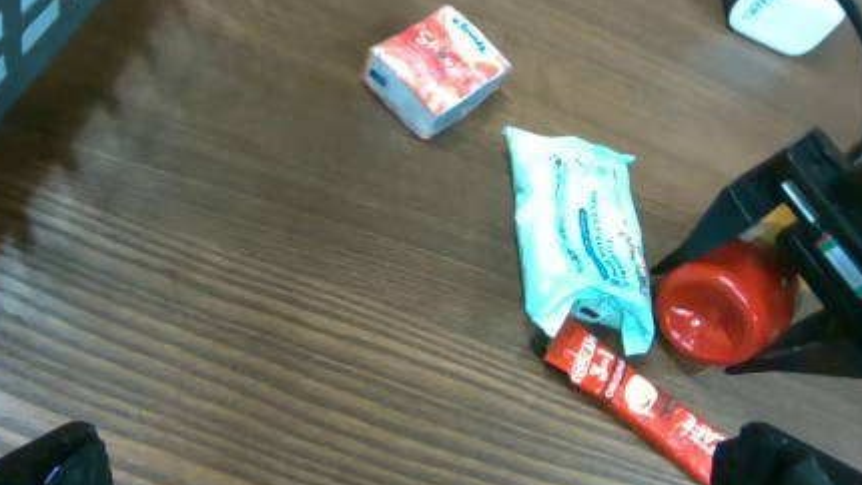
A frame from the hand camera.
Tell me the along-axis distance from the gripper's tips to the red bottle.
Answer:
roughly 20.2 cm
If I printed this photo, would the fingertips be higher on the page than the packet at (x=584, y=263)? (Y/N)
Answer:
N
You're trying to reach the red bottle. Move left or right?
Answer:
right
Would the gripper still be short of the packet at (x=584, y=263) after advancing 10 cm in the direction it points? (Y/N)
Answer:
Y
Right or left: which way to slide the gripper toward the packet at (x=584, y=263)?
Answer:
right
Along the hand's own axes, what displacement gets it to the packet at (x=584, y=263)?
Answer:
7.8 cm to the right, 8.2 cm down, 20.3 cm forward
